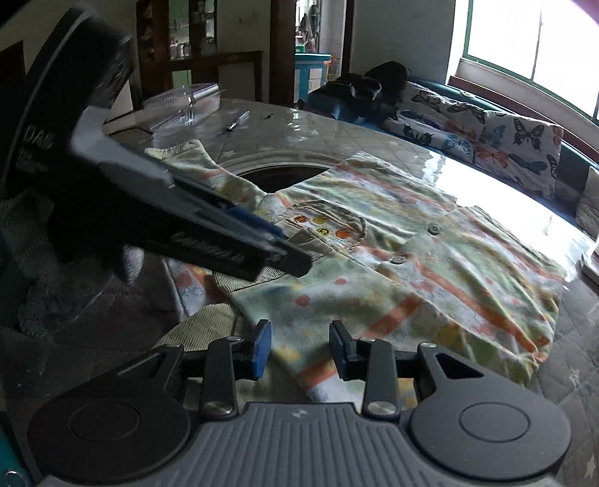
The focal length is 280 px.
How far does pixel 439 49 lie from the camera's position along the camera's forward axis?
52.77 inches

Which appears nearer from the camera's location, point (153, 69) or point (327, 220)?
point (327, 220)

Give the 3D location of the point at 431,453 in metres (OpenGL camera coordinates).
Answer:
(0.025, -0.037, -0.039)

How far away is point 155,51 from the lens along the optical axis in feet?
9.71

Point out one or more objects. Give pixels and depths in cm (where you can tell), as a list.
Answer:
- clear plastic box (184,105)
- ribbed pocket (329,228): 27.2 cm
- pen (237,122): 50.0 cm

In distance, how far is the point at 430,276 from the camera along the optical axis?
22.4cm

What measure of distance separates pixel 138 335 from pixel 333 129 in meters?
0.49

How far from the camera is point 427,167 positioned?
405mm

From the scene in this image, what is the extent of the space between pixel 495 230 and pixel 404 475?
338 millimetres

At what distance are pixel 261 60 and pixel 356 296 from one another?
2.89 m

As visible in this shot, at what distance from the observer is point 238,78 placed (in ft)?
8.10

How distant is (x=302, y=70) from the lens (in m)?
2.77

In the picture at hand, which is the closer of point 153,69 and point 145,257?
point 145,257

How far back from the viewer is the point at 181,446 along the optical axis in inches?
1.64

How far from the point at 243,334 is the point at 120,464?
139 mm

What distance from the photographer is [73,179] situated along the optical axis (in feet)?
0.27

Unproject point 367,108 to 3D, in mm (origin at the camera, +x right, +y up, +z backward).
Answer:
(386, 855, -1379)

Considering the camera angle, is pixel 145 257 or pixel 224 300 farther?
pixel 145 257
